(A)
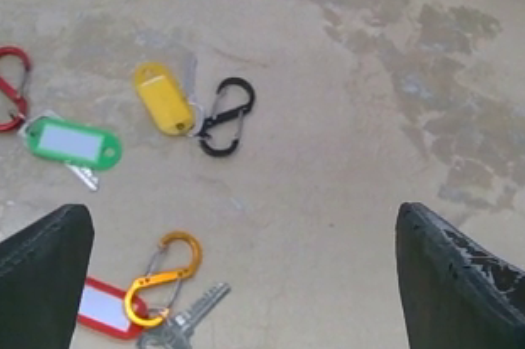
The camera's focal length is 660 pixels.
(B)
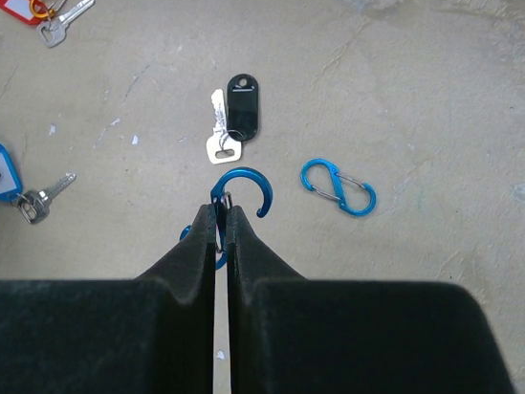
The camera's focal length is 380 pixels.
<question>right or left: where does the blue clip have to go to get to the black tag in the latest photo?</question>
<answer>Left.</answer>
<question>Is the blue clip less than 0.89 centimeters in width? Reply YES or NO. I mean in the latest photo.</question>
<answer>NO.</answer>
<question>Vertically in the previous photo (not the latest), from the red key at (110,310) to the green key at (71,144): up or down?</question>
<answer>Up.</answer>
